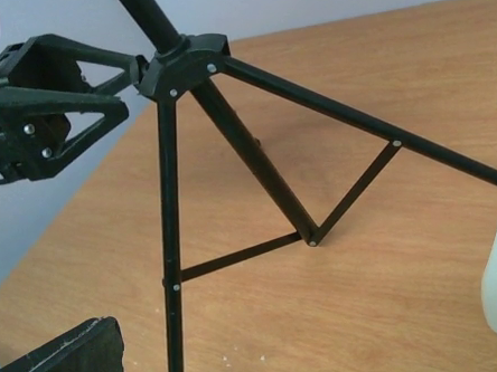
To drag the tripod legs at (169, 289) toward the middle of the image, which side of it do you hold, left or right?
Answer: Right.
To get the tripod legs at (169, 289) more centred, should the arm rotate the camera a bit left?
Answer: Yes.
